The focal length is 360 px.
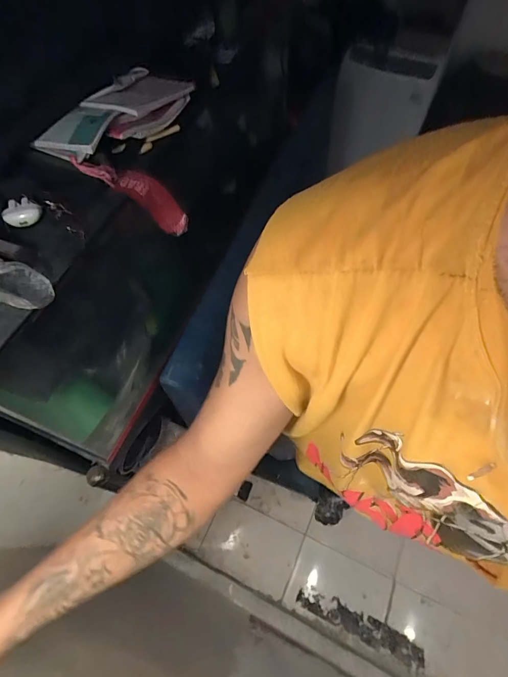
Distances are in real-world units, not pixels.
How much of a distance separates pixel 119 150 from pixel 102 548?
58.7 centimetres

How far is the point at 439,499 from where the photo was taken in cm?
25.3

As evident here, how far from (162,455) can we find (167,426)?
1241 millimetres

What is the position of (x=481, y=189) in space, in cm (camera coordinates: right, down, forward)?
(10.1, -6.7, 16.2)

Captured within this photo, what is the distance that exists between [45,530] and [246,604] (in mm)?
904

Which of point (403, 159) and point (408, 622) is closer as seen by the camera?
point (403, 159)

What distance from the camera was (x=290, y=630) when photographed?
1.423m

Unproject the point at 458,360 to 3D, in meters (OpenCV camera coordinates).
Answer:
(0.106, 0.011, 0.188)

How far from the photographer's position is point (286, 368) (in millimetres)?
261

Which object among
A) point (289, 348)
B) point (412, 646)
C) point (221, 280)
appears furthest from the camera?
point (412, 646)

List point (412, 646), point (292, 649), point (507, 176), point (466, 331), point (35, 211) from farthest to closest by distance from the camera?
point (412, 646) → point (292, 649) → point (35, 211) → point (466, 331) → point (507, 176)

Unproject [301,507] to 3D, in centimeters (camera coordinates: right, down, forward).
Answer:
(22.5, 79.7, 170.5)

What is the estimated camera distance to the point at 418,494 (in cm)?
26.6

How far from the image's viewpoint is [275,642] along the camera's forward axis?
4.361 feet

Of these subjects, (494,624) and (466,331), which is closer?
(466,331)

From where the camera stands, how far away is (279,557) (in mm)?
1611

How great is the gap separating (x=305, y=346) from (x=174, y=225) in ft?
1.658

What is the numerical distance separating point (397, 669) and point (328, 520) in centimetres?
73.4

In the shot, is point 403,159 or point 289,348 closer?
point 403,159

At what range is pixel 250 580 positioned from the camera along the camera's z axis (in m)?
1.547

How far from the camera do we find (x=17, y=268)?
0.452m

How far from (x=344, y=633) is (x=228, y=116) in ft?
6.169

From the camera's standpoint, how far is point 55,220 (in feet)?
1.820
